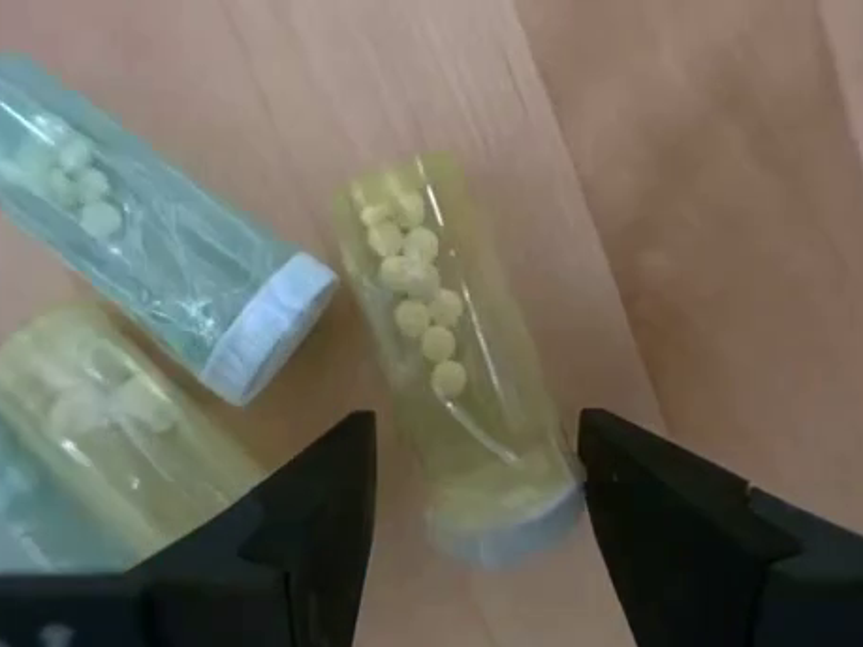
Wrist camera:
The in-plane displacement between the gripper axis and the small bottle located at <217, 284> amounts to 0.039 meters left and 0.033 meters up.
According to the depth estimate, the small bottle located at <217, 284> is 0.085 meters from the camera.
